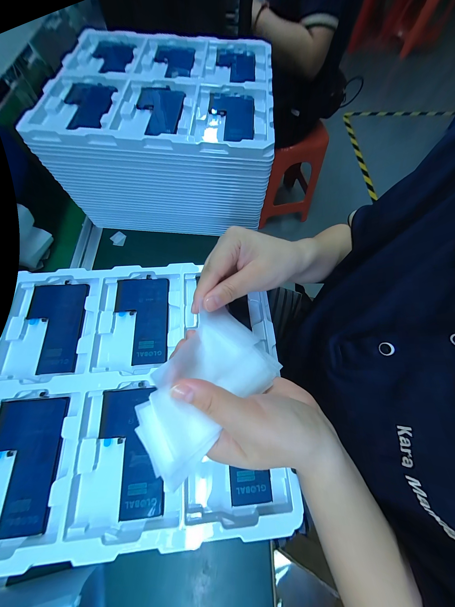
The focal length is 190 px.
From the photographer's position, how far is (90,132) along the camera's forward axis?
241 mm

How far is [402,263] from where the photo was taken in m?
0.183

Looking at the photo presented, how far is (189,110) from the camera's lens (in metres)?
0.280

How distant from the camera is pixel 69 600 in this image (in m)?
0.190

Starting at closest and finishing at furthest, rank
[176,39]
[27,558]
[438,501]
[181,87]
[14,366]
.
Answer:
1. [438,501]
2. [27,558]
3. [14,366]
4. [181,87]
5. [176,39]

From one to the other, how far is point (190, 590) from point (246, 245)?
381 mm

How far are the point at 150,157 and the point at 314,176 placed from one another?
1.093 metres

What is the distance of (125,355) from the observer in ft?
0.746

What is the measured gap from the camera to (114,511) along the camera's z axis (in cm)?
17.8

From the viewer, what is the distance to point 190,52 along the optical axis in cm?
34.8

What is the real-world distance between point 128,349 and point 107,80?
15.74 inches

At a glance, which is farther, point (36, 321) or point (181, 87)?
point (181, 87)

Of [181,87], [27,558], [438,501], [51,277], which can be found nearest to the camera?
[438,501]

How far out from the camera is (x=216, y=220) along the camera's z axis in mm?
352

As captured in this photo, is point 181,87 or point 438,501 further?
point 181,87

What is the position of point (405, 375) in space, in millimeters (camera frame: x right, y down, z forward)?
(147, 60, 161)

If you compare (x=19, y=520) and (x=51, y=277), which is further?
(x=51, y=277)

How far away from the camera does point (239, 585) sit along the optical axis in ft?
0.734

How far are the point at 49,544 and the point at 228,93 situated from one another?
555mm

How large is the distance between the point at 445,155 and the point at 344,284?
13.4 centimetres

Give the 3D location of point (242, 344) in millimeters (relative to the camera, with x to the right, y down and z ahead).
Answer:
(13, 36, 170)

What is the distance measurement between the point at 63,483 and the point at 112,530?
0.202 ft

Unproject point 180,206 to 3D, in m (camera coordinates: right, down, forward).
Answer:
(-0.080, -0.166, 0.331)
